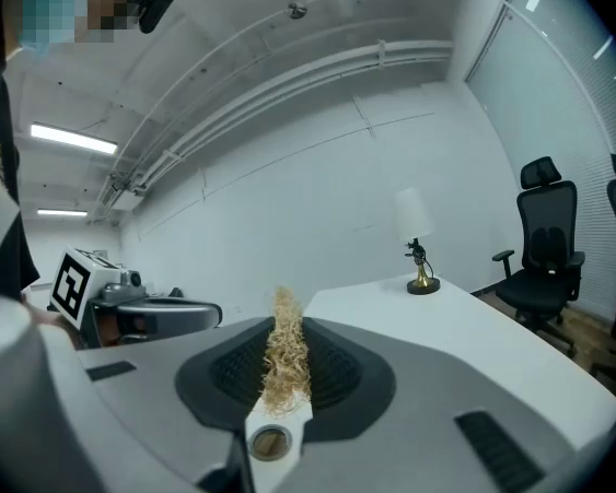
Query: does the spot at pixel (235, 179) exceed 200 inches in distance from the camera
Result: no
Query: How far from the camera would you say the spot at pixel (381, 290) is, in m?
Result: 0.72 metres
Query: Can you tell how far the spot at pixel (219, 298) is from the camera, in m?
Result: 2.28 metres
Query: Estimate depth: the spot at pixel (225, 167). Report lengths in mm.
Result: 2108 millimetres
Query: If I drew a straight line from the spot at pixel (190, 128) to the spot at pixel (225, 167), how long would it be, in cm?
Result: 115 centimetres
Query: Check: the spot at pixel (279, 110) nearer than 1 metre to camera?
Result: no
